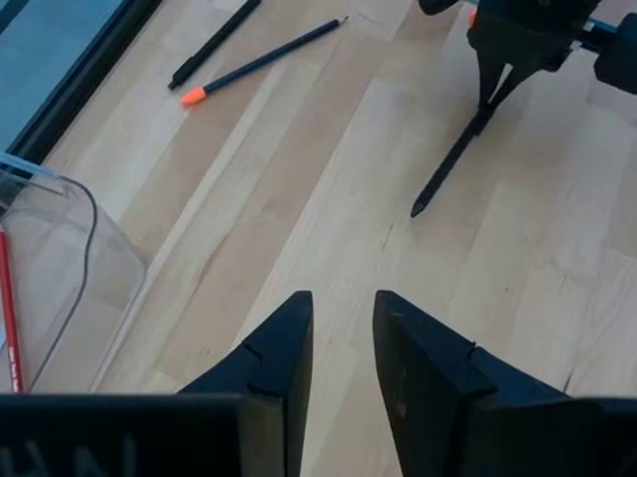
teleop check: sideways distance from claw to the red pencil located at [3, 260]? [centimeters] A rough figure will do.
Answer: left by 27
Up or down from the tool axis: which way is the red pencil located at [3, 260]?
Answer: down
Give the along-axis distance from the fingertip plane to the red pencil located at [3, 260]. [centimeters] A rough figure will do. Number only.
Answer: 24
